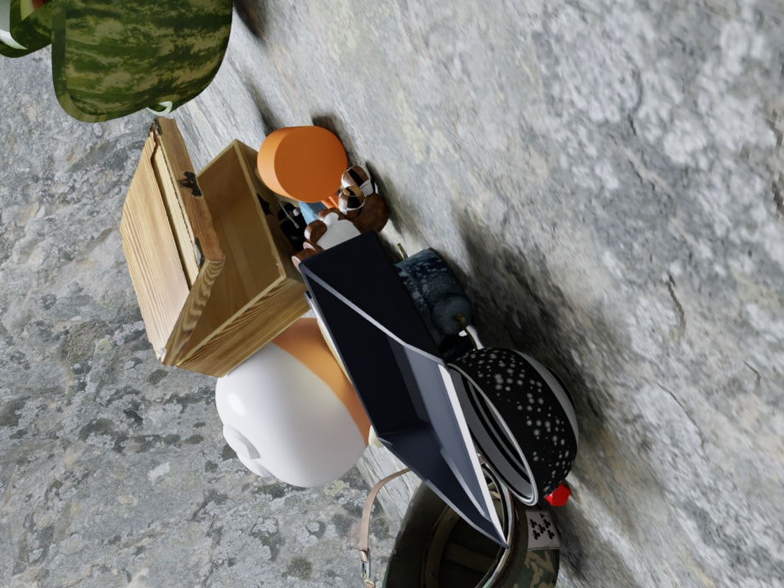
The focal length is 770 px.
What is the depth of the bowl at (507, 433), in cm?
58.0
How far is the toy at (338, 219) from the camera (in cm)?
74.8
